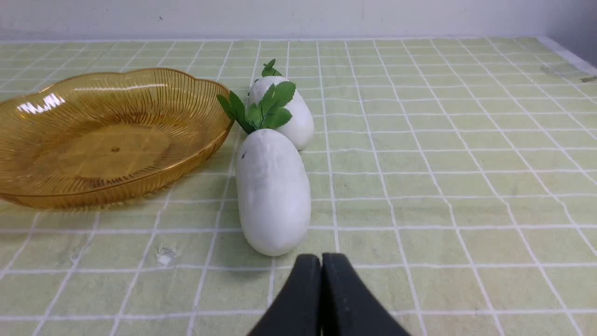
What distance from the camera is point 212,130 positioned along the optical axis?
17.21 inches

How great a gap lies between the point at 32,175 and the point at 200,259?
0.204 meters

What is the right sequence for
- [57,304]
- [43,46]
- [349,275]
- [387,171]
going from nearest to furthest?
[349,275] → [57,304] → [387,171] → [43,46]

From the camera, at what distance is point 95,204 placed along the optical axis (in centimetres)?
33.7

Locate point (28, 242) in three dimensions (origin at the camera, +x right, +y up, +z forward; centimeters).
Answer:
(-21.5, -5.2, 32.8)

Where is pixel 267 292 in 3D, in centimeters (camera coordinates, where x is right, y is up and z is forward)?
(-2.7, -7.9, 28.6)

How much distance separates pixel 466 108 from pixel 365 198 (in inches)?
8.70

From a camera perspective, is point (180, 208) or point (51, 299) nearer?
point (51, 299)

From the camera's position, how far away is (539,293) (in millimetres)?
283

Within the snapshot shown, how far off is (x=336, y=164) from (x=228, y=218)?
12.3cm

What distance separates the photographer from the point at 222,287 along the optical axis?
0.289 m

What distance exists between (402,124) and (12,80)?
1.749 ft

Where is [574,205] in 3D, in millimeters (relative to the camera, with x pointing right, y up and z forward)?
(224, -25, 357)

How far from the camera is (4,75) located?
605mm

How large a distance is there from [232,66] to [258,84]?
0.205 meters

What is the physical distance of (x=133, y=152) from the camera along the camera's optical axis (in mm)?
429

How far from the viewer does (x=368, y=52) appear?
0.668m

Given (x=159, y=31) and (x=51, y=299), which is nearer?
(x=51, y=299)

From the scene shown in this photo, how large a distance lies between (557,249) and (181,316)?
273 mm

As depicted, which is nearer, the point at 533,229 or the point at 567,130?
the point at 533,229

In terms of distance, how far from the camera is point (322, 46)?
690 millimetres

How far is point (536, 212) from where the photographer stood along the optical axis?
0.350 meters

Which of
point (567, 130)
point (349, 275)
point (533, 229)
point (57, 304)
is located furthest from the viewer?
point (567, 130)
